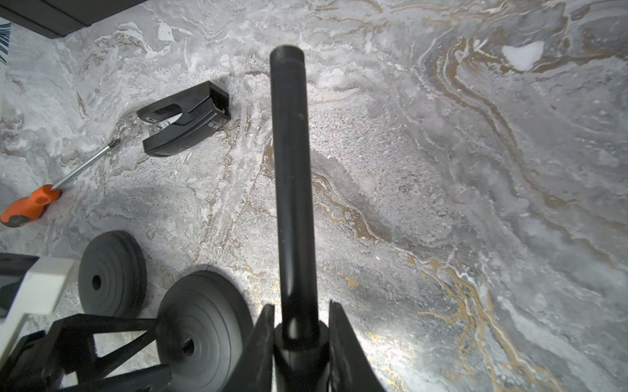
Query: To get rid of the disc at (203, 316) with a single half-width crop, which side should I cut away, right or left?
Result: Left.
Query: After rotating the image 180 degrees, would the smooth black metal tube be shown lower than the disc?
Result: Yes.
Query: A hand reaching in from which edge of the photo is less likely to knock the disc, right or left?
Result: Right.
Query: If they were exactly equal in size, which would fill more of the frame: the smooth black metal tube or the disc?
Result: The smooth black metal tube.
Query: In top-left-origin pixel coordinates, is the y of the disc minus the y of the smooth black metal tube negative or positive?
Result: Positive.
